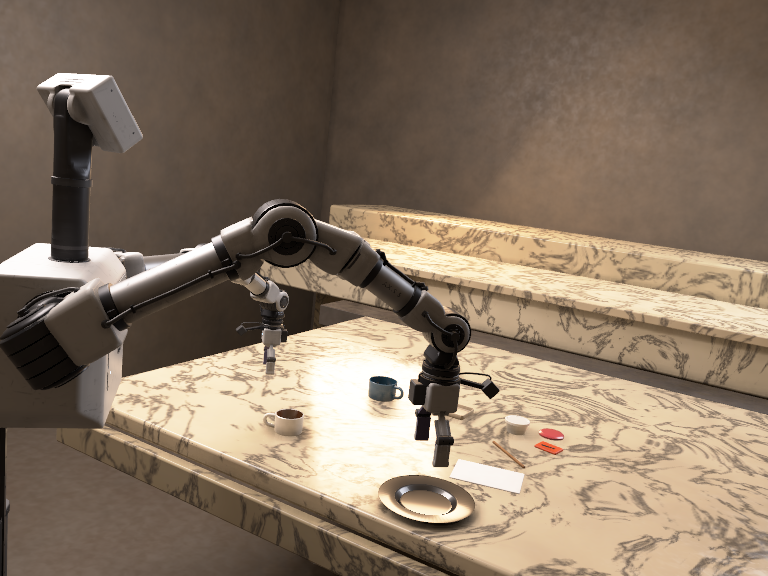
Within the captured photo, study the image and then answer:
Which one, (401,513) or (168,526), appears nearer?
(401,513)

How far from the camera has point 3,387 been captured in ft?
3.548

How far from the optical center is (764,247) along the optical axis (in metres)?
4.444

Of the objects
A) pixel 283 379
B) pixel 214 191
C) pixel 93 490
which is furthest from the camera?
pixel 214 191

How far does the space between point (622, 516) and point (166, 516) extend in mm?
2127

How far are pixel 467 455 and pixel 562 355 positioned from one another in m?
1.421

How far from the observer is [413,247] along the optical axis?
4789mm

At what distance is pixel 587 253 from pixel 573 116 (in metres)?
1.272

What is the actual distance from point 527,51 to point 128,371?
143.41 inches

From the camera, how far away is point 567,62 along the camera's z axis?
496.6cm

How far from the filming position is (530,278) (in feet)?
12.938

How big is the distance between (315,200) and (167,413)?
13.709ft

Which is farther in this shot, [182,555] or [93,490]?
[93,490]

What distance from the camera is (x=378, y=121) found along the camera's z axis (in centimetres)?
581.7

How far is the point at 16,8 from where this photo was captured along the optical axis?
141.86 inches

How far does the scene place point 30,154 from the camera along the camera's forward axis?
381.3 centimetres

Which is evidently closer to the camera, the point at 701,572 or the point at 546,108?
the point at 701,572

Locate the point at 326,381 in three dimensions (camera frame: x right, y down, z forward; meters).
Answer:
(-0.212, 0.344, 2.551)

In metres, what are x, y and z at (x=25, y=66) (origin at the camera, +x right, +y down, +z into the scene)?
(-1.915, -1.183, 3.700)

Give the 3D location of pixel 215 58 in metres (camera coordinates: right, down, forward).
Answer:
(-1.173, -1.598, 4.822)

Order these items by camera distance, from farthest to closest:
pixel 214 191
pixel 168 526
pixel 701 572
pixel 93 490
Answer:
pixel 214 191
pixel 93 490
pixel 168 526
pixel 701 572

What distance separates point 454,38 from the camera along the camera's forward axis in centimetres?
539.2

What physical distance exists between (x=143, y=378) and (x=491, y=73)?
3.852m
